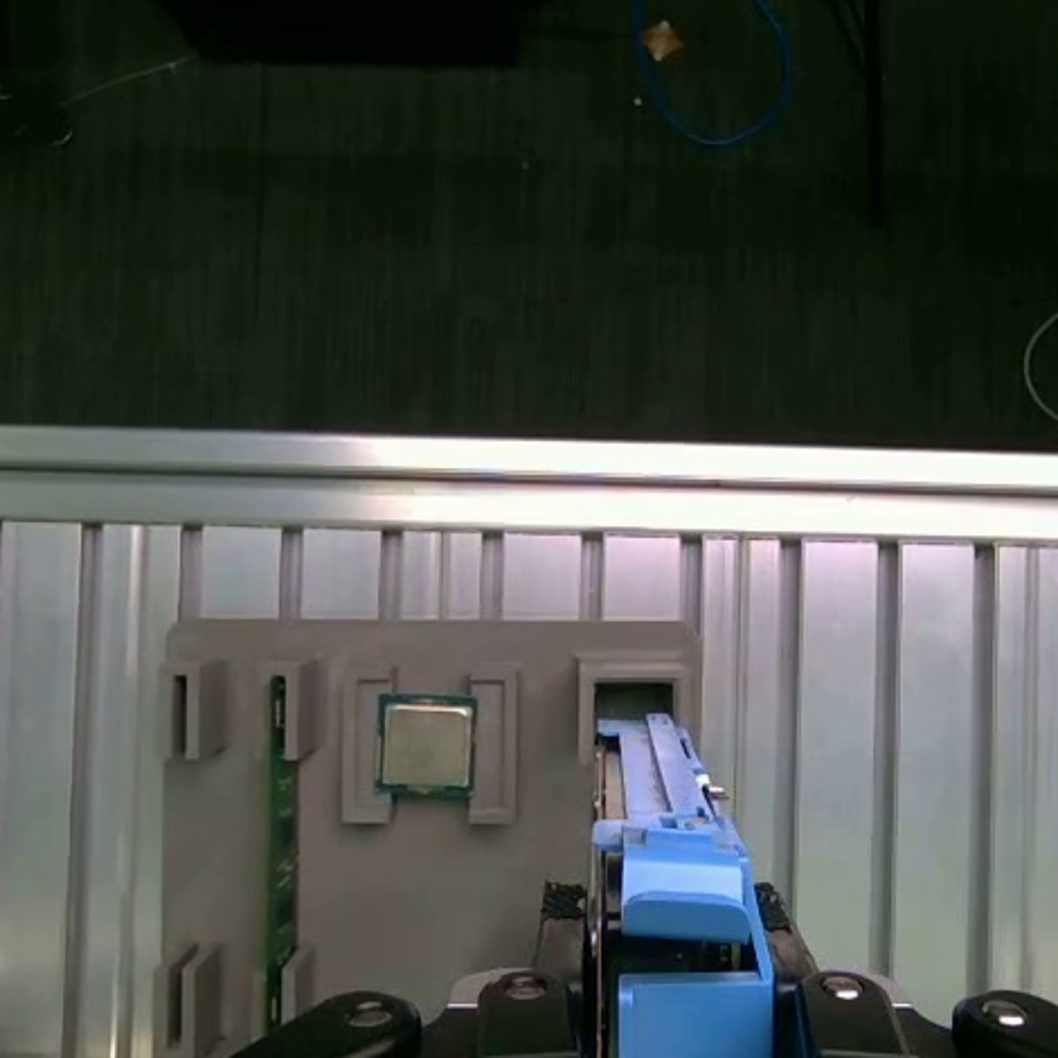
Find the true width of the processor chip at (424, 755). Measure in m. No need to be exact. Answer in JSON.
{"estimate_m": 0.03}

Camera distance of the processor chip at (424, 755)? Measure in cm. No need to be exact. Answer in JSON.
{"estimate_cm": 33}

